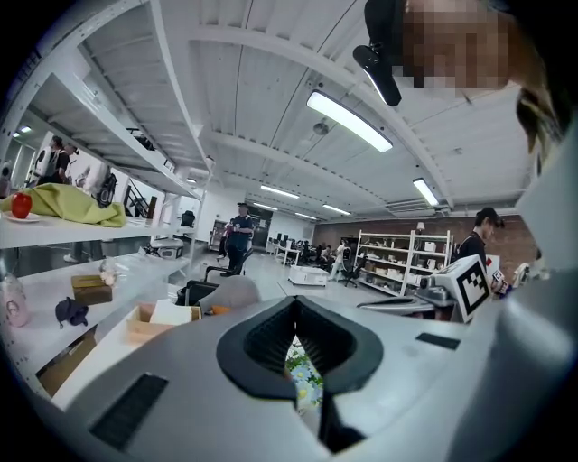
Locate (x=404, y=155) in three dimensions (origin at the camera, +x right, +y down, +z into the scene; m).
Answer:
(1.963, -1.307, 1.799)

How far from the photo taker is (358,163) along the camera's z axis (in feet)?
8.10

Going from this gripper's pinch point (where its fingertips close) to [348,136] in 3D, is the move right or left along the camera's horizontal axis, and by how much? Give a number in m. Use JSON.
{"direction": "right", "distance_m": 0.909}

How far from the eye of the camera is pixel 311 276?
3429mm

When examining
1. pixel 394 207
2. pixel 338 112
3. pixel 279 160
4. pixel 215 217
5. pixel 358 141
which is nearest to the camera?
pixel 338 112

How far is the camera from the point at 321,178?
10.184ft

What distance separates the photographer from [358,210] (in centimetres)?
448.7

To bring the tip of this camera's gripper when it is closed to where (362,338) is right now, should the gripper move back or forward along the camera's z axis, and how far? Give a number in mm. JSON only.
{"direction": "back", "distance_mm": 57}

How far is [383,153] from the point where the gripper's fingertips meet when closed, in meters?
2.85

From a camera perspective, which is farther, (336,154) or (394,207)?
(394,207)

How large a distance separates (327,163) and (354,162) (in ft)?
1.92

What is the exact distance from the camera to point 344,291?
336.3cm

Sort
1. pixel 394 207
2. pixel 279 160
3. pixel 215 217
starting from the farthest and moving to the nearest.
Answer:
pixel 215 217, pixel 394 207, pixel 279 160

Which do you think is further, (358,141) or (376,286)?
(376,286)

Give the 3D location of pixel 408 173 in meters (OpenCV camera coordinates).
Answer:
(2.414, -1.171, 2.181)

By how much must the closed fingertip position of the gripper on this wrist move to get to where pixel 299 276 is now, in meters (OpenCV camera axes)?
(0.189, 1.133, 3.253)

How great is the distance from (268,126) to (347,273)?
176.41 inches

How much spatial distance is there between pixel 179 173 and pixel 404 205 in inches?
206.09

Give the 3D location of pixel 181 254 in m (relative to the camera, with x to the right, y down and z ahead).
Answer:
(-1.474, 0.321, 1.529)

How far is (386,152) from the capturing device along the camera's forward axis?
189.1 cm

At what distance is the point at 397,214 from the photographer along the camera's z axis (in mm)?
3639

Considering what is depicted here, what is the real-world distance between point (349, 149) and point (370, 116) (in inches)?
31.39

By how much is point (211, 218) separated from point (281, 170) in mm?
3137

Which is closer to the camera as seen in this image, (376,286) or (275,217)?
(376,286)

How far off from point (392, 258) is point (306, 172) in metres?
3.54

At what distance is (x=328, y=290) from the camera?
335.8 centimetres

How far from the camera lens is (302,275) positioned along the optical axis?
338.4 cm
